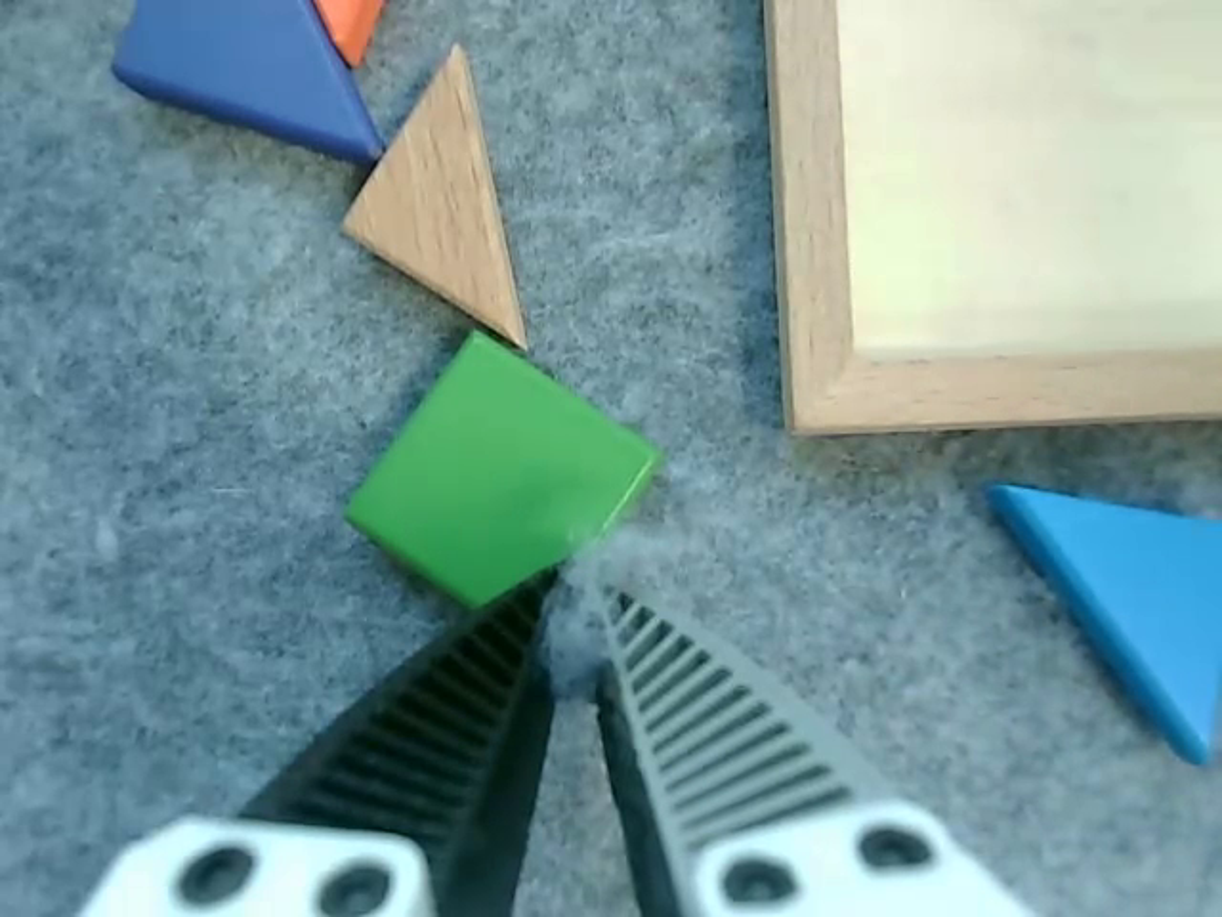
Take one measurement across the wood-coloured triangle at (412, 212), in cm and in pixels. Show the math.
Real span ≈ 2.4 cm
Edges: (345, 227), (496, 195)
Span in pixels = √((496 − 345)² + (227 − 195)²) = 154 px
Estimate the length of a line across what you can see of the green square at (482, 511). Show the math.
Real span ≈ 3.5 cm
Edges: (431, 581), (570, 392)
Span in pixels = √((570 − 431)² + (581 − 392)²) = 235 px
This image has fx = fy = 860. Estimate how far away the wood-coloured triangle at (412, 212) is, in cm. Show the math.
Distance from the camera = focal length × real span / span in pixels = 860 × 2.4 / 154 = 13.4 cm
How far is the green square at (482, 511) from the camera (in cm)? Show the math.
Distance from the camera = focal length × real span / span in pixels = 860 × 3.5 / 235 = 12.8 cm
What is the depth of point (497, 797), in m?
0.089
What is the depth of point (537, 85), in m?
0.145
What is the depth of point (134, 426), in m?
0.143
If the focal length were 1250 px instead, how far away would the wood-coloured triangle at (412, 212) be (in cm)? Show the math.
Distance from the camera = focal length × real span / span in pixels = 1250 × 2.4 / 154 = 19.5 cm
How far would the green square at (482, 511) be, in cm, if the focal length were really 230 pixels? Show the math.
Distance from the camera = focal length × real span / span in pixels = 230 × 3.5 / 235 = 3.4 cm
